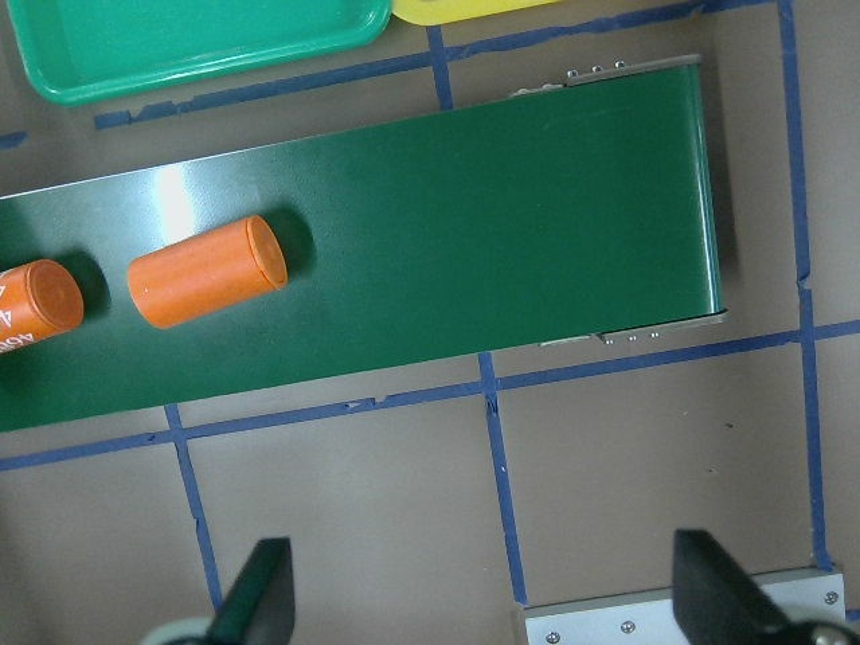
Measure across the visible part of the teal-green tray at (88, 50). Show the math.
True span: about 21.0 cm
Edges: (20, 52), (332, 52)
Apparent span = 332 - 20 = 312 px
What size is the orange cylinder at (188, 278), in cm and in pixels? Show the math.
True span: about 9.0 cm
Edges: (133, 298), (279, 247)
Apparent span = sqrt((279 - 133)^2 + (298 - 247)^2) = 155 px
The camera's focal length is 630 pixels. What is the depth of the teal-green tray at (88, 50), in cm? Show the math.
Distance = focal length * true span / apparent span = 630 * 21.0 / 312 = 42.4 cm
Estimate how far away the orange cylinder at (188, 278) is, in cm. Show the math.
Distance = focal length * true span / apparent span = 630 * 9.0 / 155 = 36.6 cm
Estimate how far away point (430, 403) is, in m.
0.477
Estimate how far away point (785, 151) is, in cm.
43.6
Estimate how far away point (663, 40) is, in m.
0.425
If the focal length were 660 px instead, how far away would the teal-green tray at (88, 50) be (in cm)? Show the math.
Distance = focal length * true span / apparent span = 660 * 21.0 / 312 = 44.4 cm
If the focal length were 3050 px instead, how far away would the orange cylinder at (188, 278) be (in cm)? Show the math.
Distance = focal length * true span / apparent span = 3050 * 9.0 / 155 = 177.1 cm
